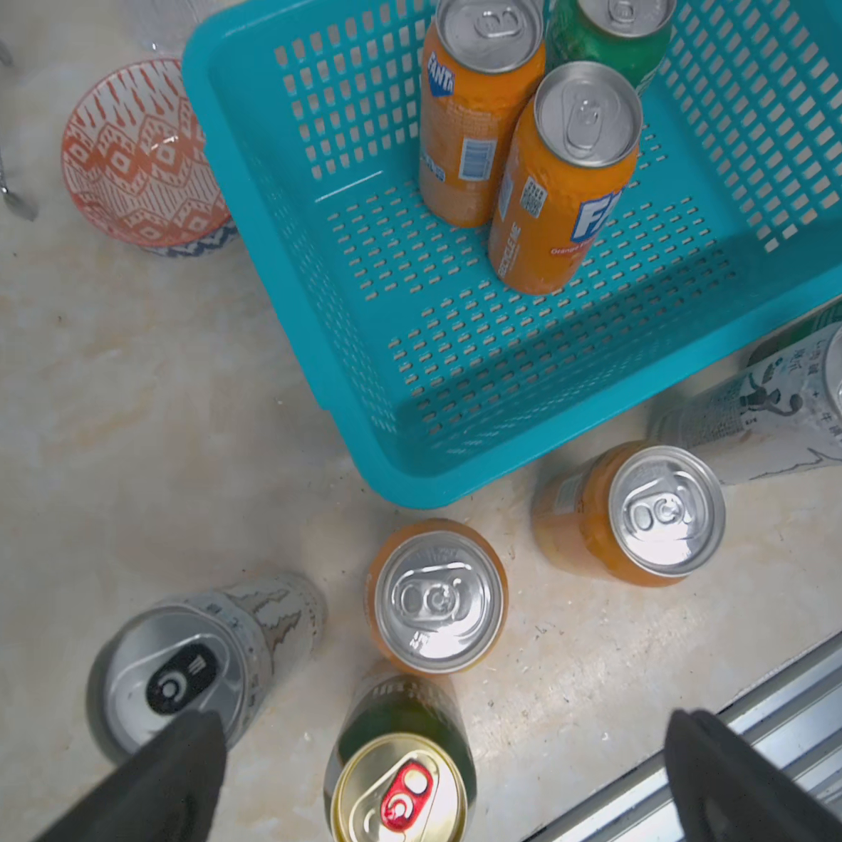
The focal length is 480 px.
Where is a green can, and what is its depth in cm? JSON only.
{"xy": [615, 33], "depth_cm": 24.1}
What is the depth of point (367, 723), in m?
0.20
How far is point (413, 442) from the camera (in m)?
0.31
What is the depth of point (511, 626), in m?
0.31
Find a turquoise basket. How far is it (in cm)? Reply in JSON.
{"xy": [796, 182], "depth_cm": 30.8}
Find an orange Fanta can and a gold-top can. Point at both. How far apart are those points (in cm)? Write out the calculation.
Orange Fanta can: pixel (573, 152), depth ≈ 23.0 cm
Gold-top can: pixel (402, 773), depth ≈ 18.3 cm
Offset in the image plane ≈ 26.2 cm
Depth offset = 23.0 − 18.3 = 4.7 cm
Total distance = √(offset in the image plane² + depth offset²) = √(26.2² + 4.7²) = 26.6 cm
